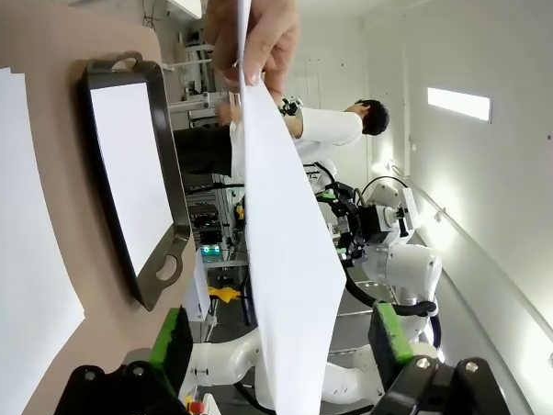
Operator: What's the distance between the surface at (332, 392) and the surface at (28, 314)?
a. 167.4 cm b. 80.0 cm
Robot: b
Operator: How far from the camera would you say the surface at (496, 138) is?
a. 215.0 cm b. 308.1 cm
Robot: a
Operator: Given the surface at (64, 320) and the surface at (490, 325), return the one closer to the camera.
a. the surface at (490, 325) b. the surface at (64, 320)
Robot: b
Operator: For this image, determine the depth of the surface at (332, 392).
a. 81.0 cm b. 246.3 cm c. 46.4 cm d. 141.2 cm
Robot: a
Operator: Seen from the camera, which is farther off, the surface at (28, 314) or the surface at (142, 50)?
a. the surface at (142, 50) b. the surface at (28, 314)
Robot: a
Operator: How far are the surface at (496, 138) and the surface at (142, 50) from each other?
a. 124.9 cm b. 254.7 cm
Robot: b
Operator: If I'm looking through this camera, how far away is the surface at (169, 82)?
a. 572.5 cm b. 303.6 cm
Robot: b
